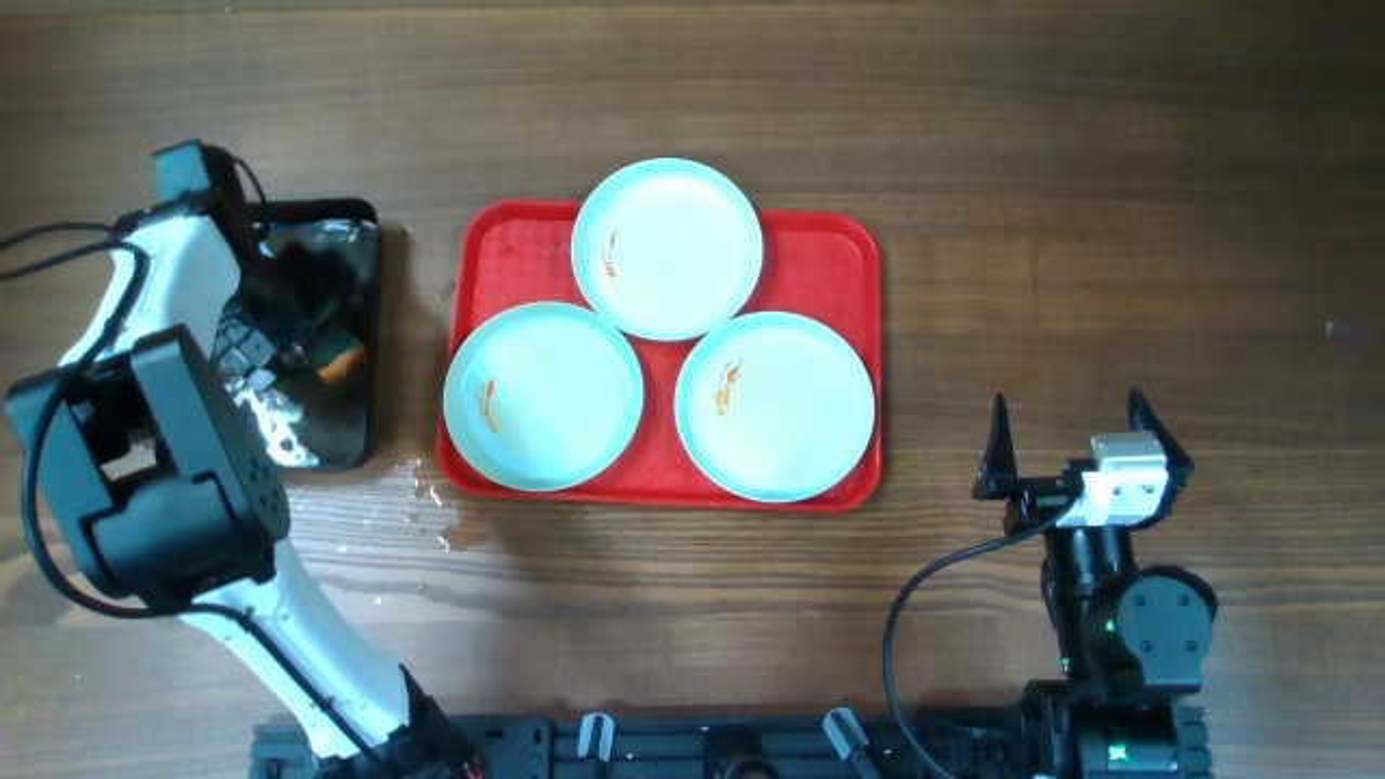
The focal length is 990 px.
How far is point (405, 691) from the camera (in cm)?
69.4
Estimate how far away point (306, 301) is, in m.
0.83
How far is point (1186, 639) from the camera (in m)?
0.58
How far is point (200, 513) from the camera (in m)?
0.50
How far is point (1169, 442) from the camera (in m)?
0.70
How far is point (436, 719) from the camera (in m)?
0.71
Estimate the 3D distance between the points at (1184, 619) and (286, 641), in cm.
53.1
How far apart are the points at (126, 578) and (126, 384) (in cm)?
10.1
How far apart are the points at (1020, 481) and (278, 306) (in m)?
0.59
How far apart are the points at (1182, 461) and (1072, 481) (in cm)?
7.7
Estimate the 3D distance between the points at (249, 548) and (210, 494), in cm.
3.7
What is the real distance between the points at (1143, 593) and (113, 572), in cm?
57.5
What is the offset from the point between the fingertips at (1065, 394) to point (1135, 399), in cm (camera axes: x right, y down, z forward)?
4.6, 0.3, -1.5
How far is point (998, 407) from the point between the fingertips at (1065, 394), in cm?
5.6
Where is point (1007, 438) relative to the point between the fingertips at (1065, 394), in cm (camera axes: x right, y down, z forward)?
-5.4, 3.1, -3.1
